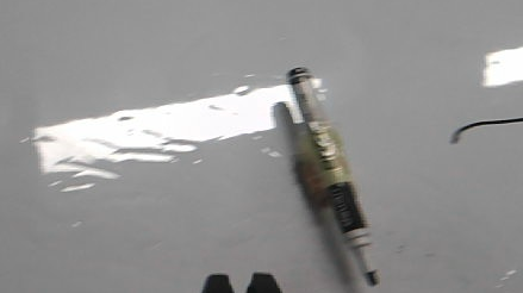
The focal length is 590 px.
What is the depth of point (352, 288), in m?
0.33
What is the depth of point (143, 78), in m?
0.36
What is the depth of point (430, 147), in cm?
38.7
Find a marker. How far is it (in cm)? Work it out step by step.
Pixel: (322, 149)
Edges: (316, 182), (349, 172)
Apparent size = √((349 - 316)² + (182 - 172)²) = 34 px
Real size ≈ 1.8 cm
Depth = focal length × real size / apparent size = 590 × 1.8 / 34 = 31.2 cm
